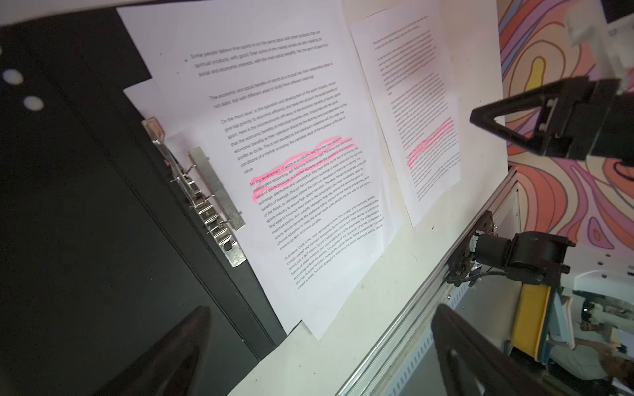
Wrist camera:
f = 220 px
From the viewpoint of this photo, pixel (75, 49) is 0.143 m away.
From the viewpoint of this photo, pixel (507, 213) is 0.617 m away.
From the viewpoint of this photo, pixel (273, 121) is 0.221 m away.
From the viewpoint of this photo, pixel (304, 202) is 0.249 m away.
